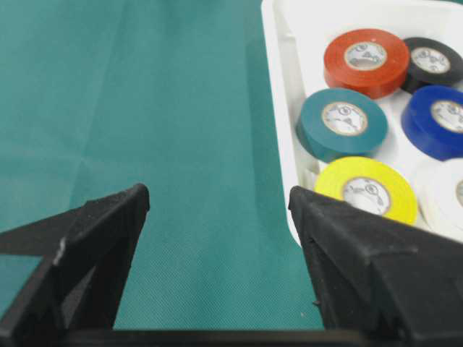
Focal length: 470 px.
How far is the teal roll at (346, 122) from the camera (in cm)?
38.6
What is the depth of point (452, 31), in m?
0.466
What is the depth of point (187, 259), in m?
0.318
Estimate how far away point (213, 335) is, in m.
0.086
